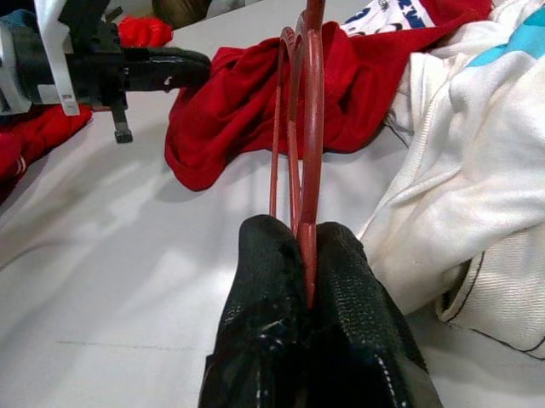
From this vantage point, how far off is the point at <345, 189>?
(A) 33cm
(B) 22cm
B
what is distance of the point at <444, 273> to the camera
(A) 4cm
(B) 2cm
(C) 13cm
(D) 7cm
C
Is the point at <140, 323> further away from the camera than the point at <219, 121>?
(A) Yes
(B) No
B
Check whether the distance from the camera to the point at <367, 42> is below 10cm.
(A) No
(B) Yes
A
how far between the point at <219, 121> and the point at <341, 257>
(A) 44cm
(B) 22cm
B
